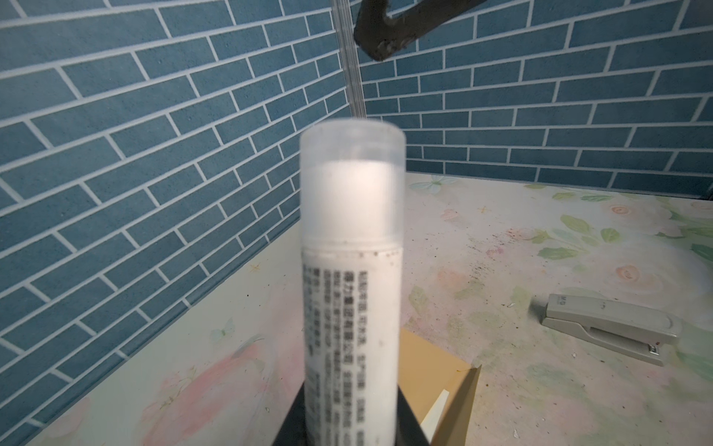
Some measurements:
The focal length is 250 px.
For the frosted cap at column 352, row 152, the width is 2.4 centimetres.
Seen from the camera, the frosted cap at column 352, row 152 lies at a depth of 5.4 centimetres.
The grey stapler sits 25.6 centimetres from the camera.
